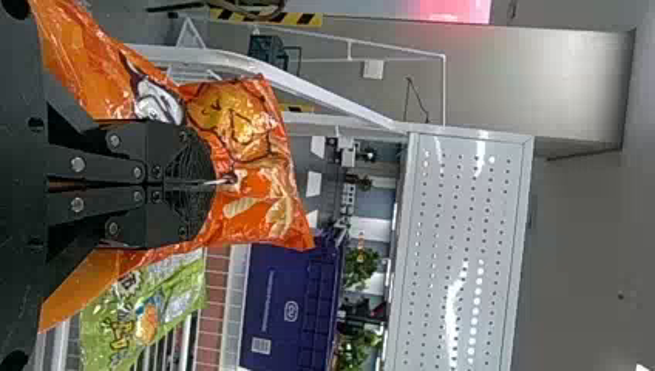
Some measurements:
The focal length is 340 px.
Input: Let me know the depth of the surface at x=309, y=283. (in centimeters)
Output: Around 117.8 centimeters.
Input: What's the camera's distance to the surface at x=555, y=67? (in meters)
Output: Around 2.064 meters.
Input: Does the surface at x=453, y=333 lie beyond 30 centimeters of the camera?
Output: Yep.
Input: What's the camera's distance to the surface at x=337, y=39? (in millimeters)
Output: Around 2194 millimeters.
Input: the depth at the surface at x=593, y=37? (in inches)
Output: Around 80.8 inches.
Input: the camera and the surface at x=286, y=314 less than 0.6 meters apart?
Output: Nope.
